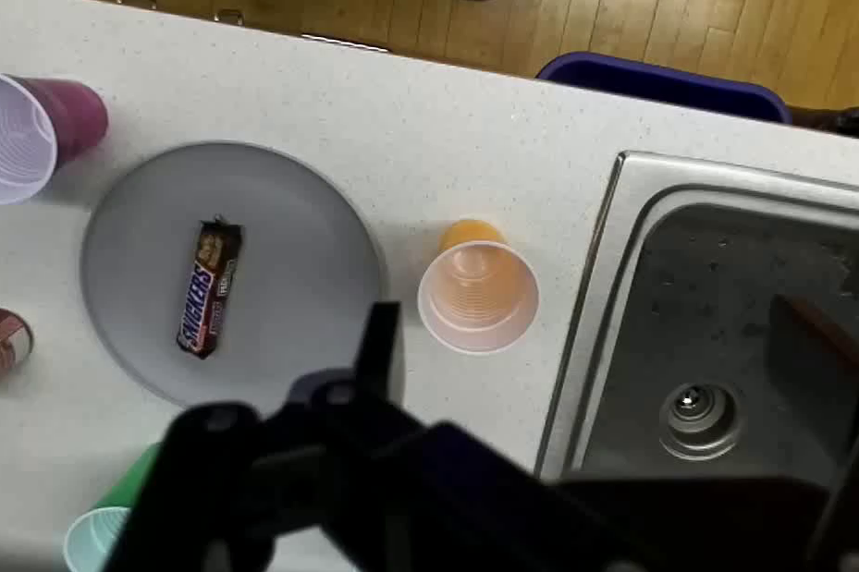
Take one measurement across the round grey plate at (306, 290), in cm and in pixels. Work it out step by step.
Real size ~ 26.1 cm
Opposite edges: (108, 348), (347, 202)
Apparent size = sqrt((347 - 108)**2 + (348 - 202)**2) = 280 px
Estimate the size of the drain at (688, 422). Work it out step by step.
Real size ~ 8.1 cm
Opposite edges: (660, 422), (739, 422)
Apparent size = 739 - 660 = 79 px
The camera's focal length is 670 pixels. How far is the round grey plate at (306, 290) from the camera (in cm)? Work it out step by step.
Depth = focal length * real size / apparent size = 670 * 26.1 / 280 = 62.5 cm
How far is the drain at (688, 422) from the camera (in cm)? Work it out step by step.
Depth = focal length * real size / apparent size = 670 * 8.1 / 79 = 68.7 cm
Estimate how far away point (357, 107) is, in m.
0.568
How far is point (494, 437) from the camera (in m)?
0.675
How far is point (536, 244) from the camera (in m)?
0.611
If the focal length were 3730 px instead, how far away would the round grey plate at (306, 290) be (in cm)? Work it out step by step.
Depth = focal length * real size / apparent size = 3730 * 26.1 / 280 = 347.7 cm
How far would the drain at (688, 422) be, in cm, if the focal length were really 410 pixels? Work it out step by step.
Depth = focal length * real size / apparent size = 410 * 8.1 / 79 = 42.0 cm
